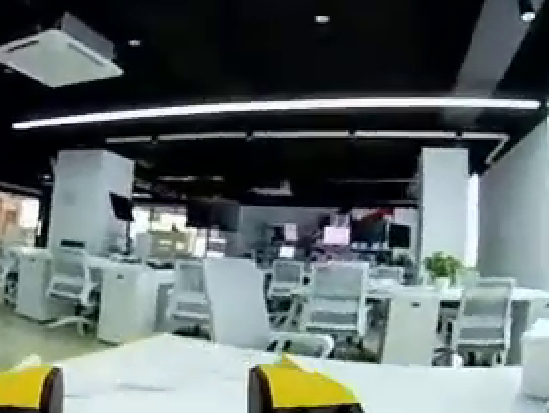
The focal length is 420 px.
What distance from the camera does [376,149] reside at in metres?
5.49

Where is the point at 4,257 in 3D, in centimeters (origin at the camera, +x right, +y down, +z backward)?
(-307.0, 65.4, -406.6)

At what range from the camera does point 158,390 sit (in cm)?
72.6

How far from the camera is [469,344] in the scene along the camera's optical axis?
9.261ft

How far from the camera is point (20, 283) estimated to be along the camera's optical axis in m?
3.82

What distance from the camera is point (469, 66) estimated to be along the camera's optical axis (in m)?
3.58

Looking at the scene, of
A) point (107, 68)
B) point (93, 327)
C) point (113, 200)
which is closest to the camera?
point (107, 68)

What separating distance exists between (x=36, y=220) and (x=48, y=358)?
223.5cm

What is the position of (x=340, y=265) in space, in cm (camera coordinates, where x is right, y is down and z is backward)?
(53.0, 45.8, -322.4)

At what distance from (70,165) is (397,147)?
428.1 cm

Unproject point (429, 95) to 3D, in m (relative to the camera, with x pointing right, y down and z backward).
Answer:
(1.668, -1.083, -4.031)

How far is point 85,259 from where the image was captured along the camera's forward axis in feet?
12.08

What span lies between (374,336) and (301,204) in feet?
7.75

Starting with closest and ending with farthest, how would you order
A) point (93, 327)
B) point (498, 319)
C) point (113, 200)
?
1. point (498, 319)
2. point (93, 327)
3. point (113, 200)

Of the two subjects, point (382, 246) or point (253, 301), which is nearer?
point (253, 301)

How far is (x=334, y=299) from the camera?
3148mm

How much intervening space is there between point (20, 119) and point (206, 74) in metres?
2.42

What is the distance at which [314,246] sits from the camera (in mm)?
5274

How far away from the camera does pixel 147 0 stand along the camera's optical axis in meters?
2.71

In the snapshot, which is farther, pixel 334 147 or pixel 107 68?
pixel 334 147

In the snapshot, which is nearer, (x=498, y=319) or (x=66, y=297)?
(x=498, y=319)

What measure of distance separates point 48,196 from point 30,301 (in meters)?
1.38

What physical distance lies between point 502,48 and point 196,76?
303.0cm
